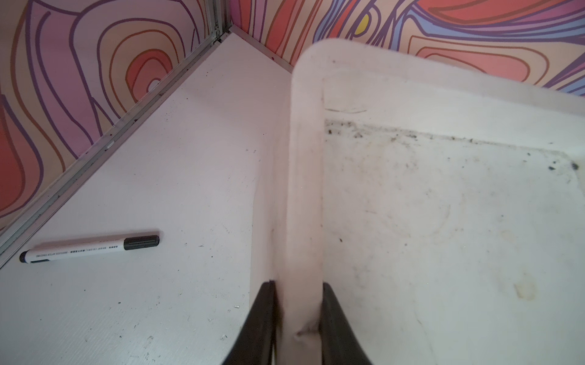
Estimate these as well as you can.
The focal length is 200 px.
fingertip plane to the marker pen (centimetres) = 13
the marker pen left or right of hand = left
